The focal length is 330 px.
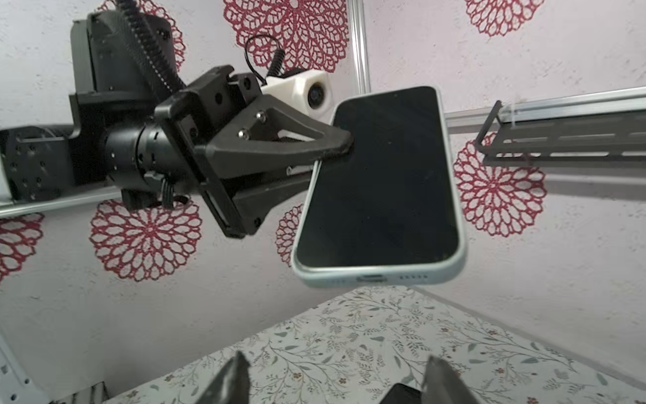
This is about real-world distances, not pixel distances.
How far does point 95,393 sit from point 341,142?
0.77 meters

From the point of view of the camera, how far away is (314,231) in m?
0.15

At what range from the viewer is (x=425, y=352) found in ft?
2.13

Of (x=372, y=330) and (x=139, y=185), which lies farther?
(x=372, y=330)

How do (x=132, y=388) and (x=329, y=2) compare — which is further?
(x=329, y=2)

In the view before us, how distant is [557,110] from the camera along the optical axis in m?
0.53

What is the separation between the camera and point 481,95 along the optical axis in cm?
67.1

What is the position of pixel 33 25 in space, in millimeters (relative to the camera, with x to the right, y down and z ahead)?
(-514, -295, 602)

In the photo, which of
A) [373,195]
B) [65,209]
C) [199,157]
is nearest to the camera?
[373,195]

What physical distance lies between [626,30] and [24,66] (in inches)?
38.87

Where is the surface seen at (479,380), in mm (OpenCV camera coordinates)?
(266, 282, 559)

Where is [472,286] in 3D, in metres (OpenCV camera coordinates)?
(0.360, 0.189, 0.788)

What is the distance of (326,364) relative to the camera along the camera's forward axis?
661 mm

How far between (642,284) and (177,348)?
35.70 inches

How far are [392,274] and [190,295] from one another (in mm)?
760

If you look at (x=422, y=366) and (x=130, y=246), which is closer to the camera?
(x=422, y=366)

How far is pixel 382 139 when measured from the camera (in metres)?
0.19

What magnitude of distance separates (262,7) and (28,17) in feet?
1.47

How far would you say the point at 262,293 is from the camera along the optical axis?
0.88 meters

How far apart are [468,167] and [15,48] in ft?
2.95

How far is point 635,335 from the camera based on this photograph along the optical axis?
529 millimetres

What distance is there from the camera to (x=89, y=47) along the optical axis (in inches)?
9.30

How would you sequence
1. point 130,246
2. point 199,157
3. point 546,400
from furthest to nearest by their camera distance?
point 130,246, point 546,400, point 199,157
